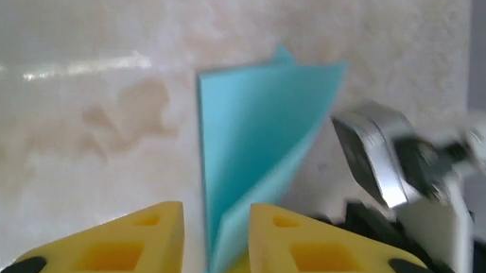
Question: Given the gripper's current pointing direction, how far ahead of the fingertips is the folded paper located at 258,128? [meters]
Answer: 0.10 meters.

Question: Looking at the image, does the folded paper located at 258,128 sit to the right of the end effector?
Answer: Yes.

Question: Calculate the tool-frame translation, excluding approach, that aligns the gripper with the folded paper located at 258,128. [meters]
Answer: 0.02 meters right, 0.04 meters down.

